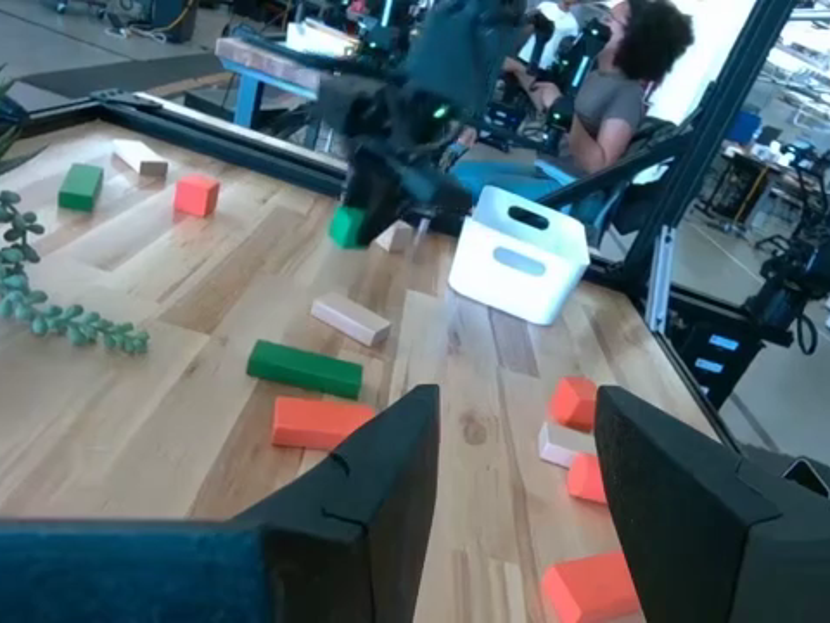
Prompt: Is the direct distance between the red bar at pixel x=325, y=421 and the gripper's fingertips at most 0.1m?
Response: no

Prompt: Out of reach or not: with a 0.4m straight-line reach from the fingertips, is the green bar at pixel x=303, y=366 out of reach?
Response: no

